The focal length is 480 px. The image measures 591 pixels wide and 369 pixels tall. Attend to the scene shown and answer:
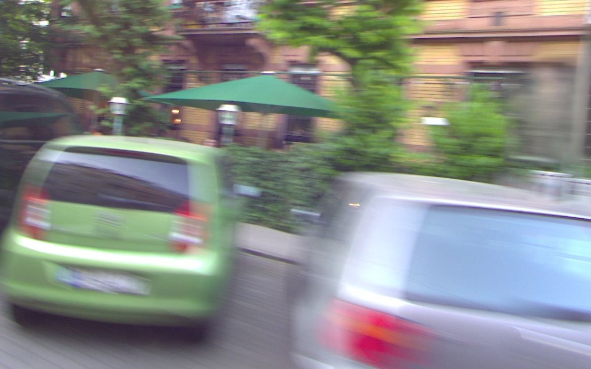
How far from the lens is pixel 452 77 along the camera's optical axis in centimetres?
1031

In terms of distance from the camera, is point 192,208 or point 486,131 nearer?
point 192,208

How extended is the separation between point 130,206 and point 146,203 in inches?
4.7

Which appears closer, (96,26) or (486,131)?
(486,131)

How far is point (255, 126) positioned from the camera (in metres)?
13.9

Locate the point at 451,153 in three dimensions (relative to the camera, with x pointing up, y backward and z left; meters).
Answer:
(0.43, -7.02, -2.22)

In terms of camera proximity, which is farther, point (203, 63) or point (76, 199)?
point (203, 63)

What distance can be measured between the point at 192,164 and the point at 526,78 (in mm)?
8328

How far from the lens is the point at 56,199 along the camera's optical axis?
11.2ft

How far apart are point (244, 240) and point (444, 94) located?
663 centimetres

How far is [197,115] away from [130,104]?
323 cm

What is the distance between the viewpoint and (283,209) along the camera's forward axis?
869 cm

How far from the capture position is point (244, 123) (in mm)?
14031

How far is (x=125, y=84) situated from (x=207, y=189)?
8.70m

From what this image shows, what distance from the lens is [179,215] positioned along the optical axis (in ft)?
11.3

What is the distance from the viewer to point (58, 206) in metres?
3.34

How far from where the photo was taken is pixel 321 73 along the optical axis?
12882 mm

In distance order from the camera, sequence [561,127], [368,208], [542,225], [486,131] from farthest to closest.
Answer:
[561,127], [486,131], [368,208], [542,225]

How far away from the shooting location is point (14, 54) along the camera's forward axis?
45.3 feet

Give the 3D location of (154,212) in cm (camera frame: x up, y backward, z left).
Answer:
(-19, -337, 99)

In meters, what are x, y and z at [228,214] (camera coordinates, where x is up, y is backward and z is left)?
(-0.25, -4.10, 0.57)

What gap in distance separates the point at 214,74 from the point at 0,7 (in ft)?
23.2

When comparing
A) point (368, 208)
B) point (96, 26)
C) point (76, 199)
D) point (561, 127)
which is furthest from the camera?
point (96, 26)
